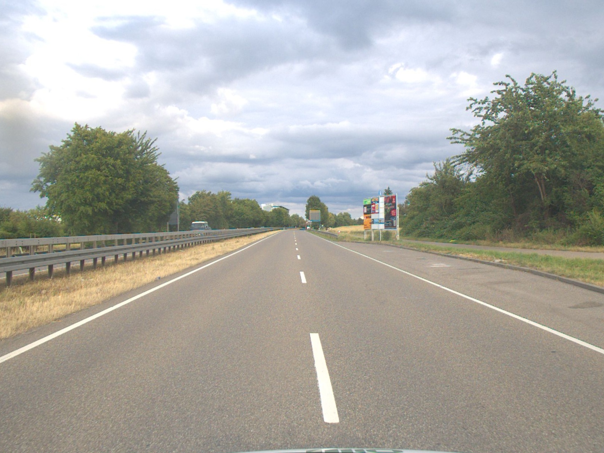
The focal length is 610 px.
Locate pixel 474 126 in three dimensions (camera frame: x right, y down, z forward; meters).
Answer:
(10.73, -5.90, 37.46)

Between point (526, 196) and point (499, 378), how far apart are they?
132 ft

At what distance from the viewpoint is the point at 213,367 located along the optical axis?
21.8 ft

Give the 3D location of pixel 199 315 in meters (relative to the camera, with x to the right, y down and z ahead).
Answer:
(-1.73, 1.43, 10.39)

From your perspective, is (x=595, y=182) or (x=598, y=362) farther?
(x=595, y=182)

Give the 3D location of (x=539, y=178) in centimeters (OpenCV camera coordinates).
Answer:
(1536, -297, 3891)

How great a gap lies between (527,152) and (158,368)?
104 feet

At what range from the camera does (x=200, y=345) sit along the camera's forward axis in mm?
7734

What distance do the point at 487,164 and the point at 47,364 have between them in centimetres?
3257

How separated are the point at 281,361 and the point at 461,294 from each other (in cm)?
761

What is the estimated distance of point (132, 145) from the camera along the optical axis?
199ft

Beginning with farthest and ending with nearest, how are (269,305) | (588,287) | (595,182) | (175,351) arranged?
1. (595,182)
2. (588,287)
3. (269,305)
4. (175,351)

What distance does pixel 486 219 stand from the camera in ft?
153

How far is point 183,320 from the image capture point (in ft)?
32.5

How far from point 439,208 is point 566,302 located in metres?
50.8

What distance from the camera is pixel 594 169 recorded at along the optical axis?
31.8m

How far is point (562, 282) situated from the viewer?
15.8 m

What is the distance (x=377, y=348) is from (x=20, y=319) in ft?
18.9

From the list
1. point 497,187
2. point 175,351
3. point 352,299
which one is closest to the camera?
point 175,351

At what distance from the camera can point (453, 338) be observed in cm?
829

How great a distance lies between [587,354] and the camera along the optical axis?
23.4ft

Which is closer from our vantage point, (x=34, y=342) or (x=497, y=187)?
(x=34, y=342)

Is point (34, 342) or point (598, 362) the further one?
point (34, 342)
